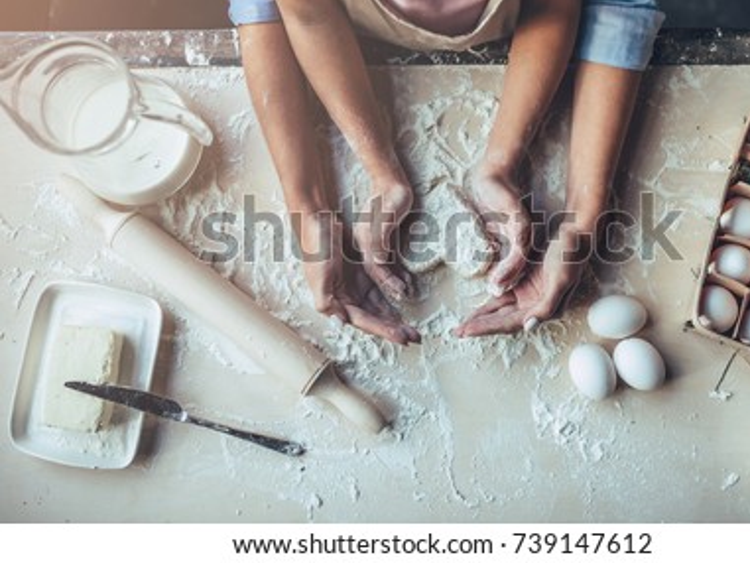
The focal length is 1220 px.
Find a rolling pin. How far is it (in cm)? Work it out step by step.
Location: (221, 306)
Edge pixels: (60, 180), (382, 428)
Size in the image = √((382 - 60)² + (428 - 180)²) = 406 px
True size ≈ 38.7 cm
Distance = focal length × true size / size in the image = 1220 × 38.7 / 406 = 116.3 cm
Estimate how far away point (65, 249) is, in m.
1.204
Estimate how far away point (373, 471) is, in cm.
116.6
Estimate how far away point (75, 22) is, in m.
1.256
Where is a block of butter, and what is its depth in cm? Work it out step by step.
Location: (79, 367)
Edge pixels: (67, 428), (91, 327)
Size in the image = √((91 - 67)² + (428 - 327)²) = 104 px
True size ≈ 9.8 cm
Distance = focal length × true size / size in the image = 1220 × 9.8 / 104 = 115.0 cm
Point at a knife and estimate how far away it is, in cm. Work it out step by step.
Location: (178, 414)
Edge pixels: (65, 382), (304, 451)
Size in the image = √((304 - 65)² + (451 - 382)²) = 249 px
True size ≈ 23.6 cm
Distance = focal length × true size / size in the image = 1220 × 23.6 / 249 = 115.6 cm
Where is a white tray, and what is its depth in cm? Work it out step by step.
Location: (132, 373)
Edge pixels: (63, 463), (109, 288)
Size in the image = √((109 - 63)² + (463 - 288)²) = 181 px
True size ≈ 17.5 cm
Distance = focal length × true size / size in the image = 1220 × 17.5 / 181 = 118.0 cm
